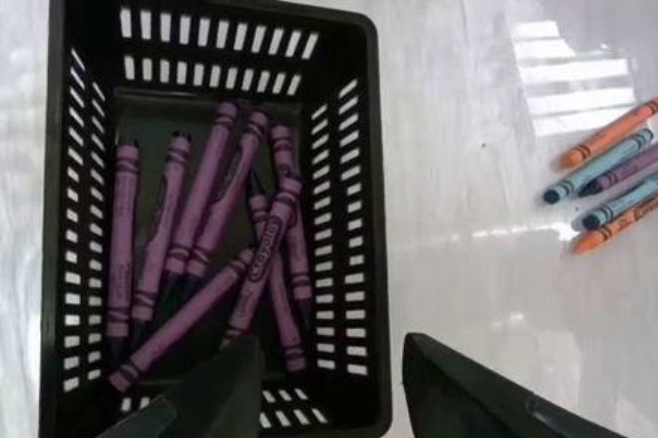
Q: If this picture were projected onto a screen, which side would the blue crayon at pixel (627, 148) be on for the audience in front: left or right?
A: right
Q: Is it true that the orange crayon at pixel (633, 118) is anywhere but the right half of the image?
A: no
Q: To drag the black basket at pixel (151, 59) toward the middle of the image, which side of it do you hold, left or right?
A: right
